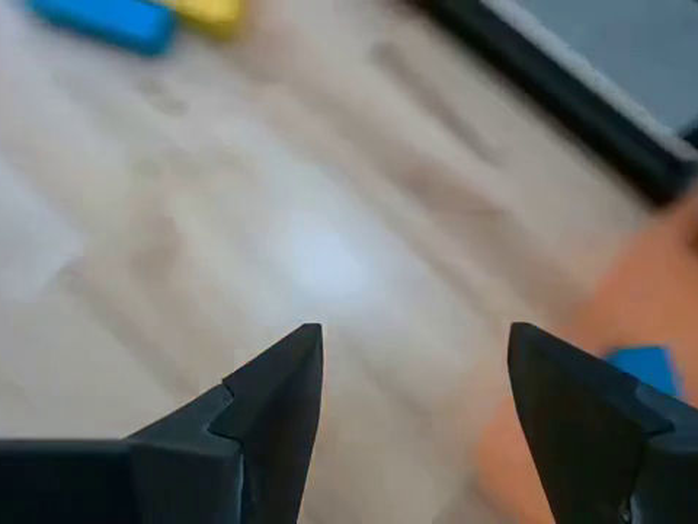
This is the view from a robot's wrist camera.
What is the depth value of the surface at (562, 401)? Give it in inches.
3.1 inches

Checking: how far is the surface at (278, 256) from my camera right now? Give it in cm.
24.2 centimeters

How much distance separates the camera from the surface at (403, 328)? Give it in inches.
9.3 inches

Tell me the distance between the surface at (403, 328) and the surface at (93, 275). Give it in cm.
15.5 centimeters

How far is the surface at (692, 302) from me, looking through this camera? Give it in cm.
24.5 centimeters

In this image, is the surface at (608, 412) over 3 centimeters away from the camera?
yes

